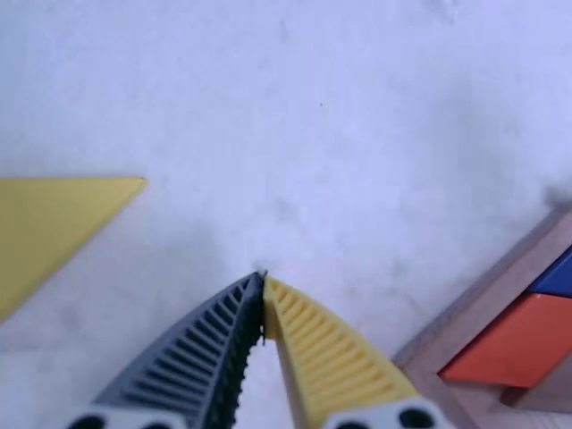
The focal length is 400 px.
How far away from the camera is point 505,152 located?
0.566ft

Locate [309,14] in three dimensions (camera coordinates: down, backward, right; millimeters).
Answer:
(-83, -169, 10)

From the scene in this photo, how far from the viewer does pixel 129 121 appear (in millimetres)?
152

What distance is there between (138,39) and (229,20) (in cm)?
3.6

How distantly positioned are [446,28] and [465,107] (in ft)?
0.120

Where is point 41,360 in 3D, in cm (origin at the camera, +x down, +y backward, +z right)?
(5.0, -13.7, -8.3)

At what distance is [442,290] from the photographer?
159 millimetres

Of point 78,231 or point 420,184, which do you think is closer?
point 78,231

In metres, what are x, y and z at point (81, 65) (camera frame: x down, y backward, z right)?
(-0.056, -0.153, -0.077)

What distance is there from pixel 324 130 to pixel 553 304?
0.115 meters

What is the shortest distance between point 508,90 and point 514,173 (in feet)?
0.122

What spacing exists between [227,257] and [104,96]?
0.250 feet

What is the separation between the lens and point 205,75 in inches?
6.24

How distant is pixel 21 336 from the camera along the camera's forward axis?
13.7 cm

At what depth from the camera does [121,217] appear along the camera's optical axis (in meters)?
0.147

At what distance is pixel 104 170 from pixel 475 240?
0.147 m

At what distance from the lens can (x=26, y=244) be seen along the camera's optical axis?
133 mm

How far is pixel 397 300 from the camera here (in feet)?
0.514

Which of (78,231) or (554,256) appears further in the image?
(554,256)

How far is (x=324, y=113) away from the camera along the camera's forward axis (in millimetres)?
163

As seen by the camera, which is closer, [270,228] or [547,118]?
[270,228]
